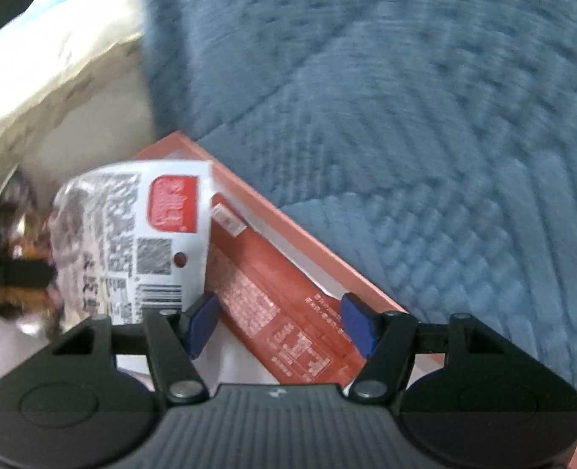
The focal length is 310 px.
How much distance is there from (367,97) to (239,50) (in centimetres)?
6.9

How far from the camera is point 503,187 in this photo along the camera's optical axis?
8.3 cm

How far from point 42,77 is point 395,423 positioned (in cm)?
21.7

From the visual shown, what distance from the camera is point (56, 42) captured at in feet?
0.396

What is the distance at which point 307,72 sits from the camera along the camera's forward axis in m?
0.114

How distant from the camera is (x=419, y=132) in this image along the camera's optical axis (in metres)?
0.097

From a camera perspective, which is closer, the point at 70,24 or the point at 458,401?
the point at 458,401

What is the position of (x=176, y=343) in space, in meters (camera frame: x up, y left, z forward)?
(-0.028, 0.029, 0.074)

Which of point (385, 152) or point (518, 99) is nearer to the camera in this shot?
point (518, 99)

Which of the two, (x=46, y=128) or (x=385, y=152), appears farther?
(x=46, y=128)

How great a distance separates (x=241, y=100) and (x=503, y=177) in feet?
0.404

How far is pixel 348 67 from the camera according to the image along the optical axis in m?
0.102

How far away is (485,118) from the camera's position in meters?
0.076

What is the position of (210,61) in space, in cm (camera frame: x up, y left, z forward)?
(9.2, 4.1, 14.5)

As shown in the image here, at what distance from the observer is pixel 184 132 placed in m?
0.190

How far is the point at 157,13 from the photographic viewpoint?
0.435ft

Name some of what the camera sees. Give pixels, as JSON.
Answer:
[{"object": "red packet", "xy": [274, 313]}]

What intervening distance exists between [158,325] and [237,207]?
98 mm
